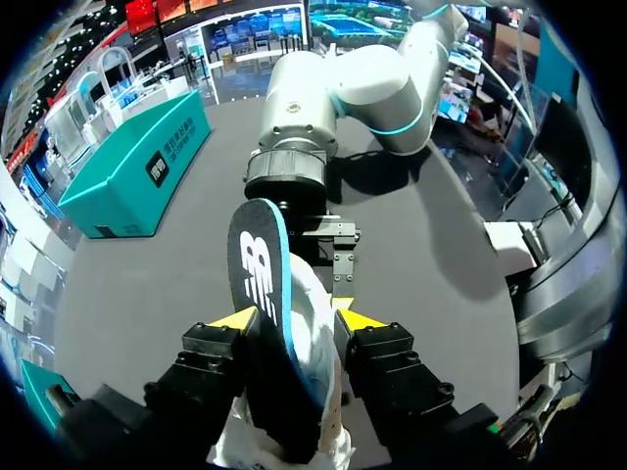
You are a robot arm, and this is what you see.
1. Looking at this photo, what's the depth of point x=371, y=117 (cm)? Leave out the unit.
22.2
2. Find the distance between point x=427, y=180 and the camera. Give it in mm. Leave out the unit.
347
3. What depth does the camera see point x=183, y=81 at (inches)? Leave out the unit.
135.5
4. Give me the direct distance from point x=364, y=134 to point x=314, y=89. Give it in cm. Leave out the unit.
27.3
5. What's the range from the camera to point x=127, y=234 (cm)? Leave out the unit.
29.7
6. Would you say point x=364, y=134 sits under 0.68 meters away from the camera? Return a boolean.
True
